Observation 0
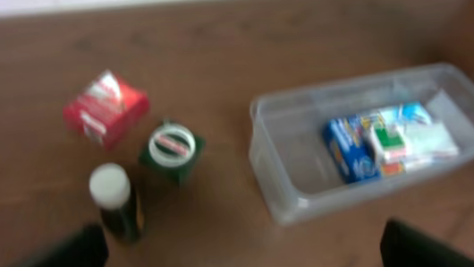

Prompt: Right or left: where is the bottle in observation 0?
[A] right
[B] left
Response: B

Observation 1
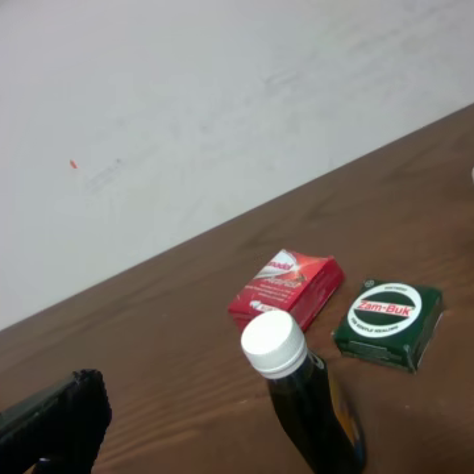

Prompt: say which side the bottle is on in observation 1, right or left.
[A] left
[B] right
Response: B

